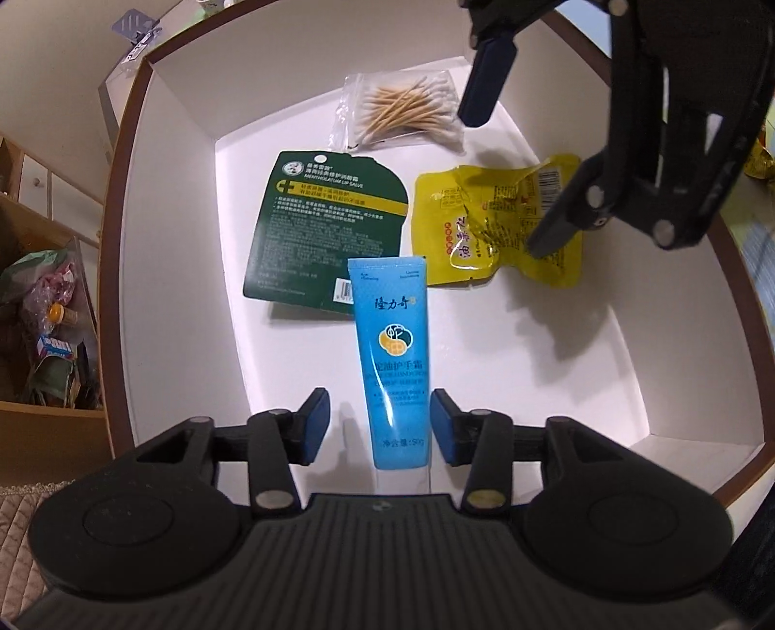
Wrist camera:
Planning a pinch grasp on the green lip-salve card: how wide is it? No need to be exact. 0.09 m
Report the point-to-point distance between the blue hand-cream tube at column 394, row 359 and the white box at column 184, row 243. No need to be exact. 0.15 m
